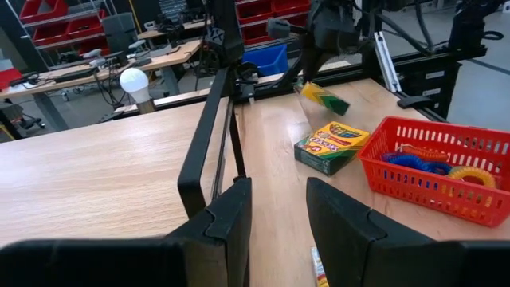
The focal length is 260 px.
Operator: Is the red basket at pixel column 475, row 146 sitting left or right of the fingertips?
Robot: Right.
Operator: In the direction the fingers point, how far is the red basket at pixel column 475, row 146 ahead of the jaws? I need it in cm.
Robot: Around 20 centimeters.
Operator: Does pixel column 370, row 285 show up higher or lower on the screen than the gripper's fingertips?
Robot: Lower.
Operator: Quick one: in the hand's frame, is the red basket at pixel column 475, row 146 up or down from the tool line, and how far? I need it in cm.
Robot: 5 centimeters down.
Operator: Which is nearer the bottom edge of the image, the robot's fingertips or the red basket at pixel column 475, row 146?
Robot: The robot's fingertips.
